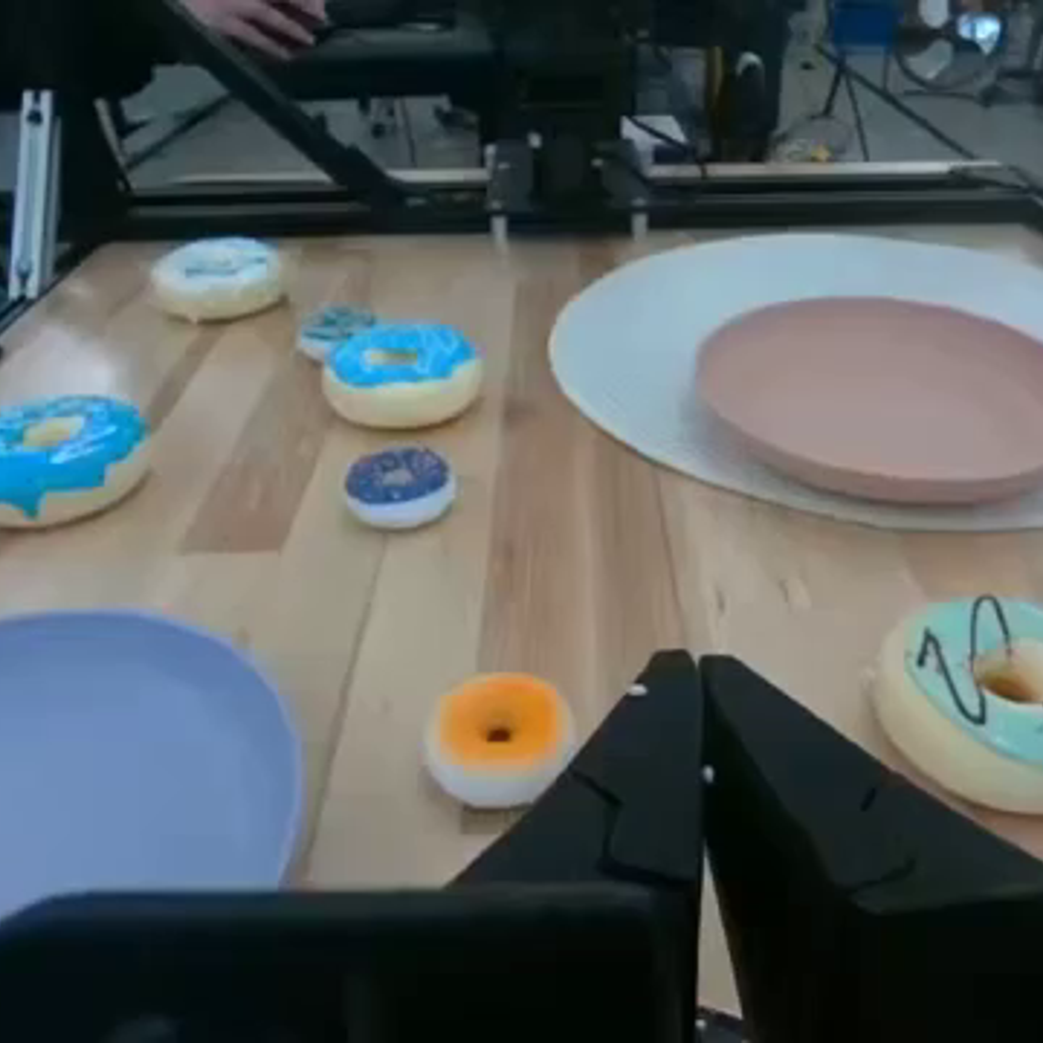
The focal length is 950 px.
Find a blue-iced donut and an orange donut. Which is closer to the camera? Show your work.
Blue-iced donut: pixel (407, 366), depth ≈ 47.7 cm
Orange donut: pixel (502, 737), depth ≈ 30.0 cm
Compare the depths: 30.0 < 47.7
Closer: orange donut
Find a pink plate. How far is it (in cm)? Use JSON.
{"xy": [896, 401], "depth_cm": 48.3}
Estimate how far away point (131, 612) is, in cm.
33.0
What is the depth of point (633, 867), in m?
0.061
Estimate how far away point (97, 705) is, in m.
0.316
